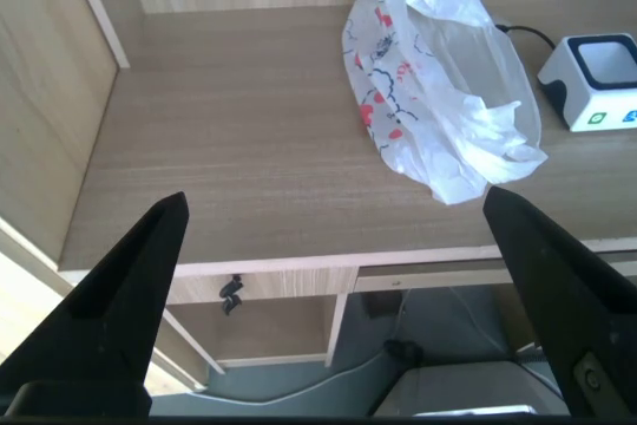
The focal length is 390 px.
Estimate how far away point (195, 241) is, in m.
0.402
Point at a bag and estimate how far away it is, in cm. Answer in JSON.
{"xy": [433, 64], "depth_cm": 38.9}
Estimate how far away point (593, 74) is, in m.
0.467
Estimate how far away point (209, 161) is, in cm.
46.2
